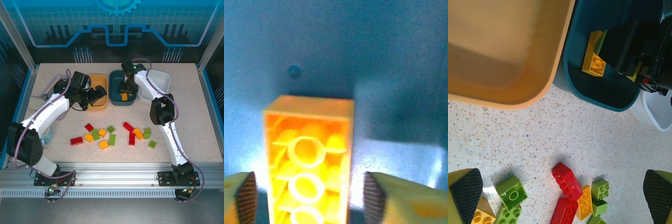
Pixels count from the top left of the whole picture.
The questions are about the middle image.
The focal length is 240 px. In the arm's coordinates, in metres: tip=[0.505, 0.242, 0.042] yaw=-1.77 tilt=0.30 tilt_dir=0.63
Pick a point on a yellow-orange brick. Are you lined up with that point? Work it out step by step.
Yellow-orange brick: pixel (308, 159)
Spot straight below the gripper: (309, 183)
Gap right in the picture: about 0.000 m
Gap up in the picture: about 0.010 m
Picture right, in the arm's axes = (cos(yaw), sin(yaw)) = (cos(-1.77), sin(-1.77)) = (-0.198, -0.980)
Picture up, in the arm's axes = (-sin(yaw), cos(yaw)) = (0.980, -0.198)
Move = gap right * picture right + gap up * picture up = 0.000 * (-0.198, -0.980) + 0.010 * (0.980, -0.198) = (0.010, -0.002) m
Goal = tip + move = (0.505, 0.242) + (0.010, -0.002) = (0.515, 0.240) m
Length of the move = sqrt(0.010^2 + (-0.002)^2) = 0.010 m
Lined up (within 0.02 m)? 0.010 < 0.02, so yes
